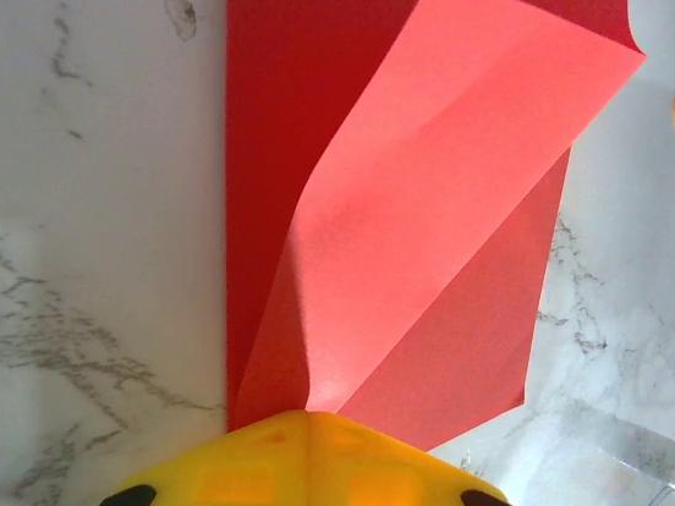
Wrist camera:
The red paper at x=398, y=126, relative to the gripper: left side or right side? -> With the gripper as reference, the red paper at x=398, y=126 sits to the right.
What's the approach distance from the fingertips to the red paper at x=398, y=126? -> The red paper at x=398, y=126 lies ahead of the gripper tips, along the gripper axis, by 0.6 cm.
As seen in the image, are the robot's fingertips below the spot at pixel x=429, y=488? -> No.
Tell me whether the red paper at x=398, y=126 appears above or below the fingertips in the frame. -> The red paper at x=398, y=126 appears above the fingertips in the frame.
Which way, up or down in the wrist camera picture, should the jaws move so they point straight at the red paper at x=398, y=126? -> Judging by the wrist camera, the tool tip reaches alignment with the red paper at x=398, y=126 by moving up.
